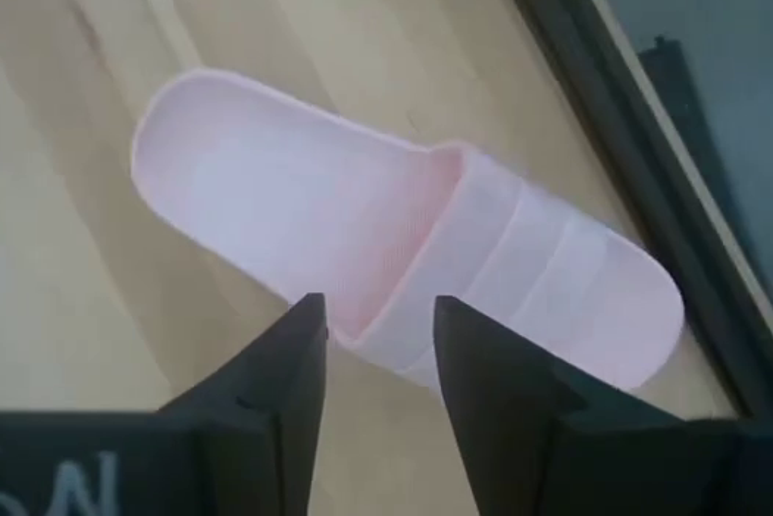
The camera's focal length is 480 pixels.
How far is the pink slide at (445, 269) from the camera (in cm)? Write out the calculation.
True span ≈ 23.7 cm
Endpoints: (156, 99), (640, 383)
Span in pixels = √((640 − 156)² + (383 − 99)²) = 561 px
Depth = focal length × true span / span in pixels = 480 × 23.7 / 561 = 20.3 cm
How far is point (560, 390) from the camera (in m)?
0.065
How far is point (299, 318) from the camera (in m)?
0.092
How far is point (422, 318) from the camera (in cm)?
17.3
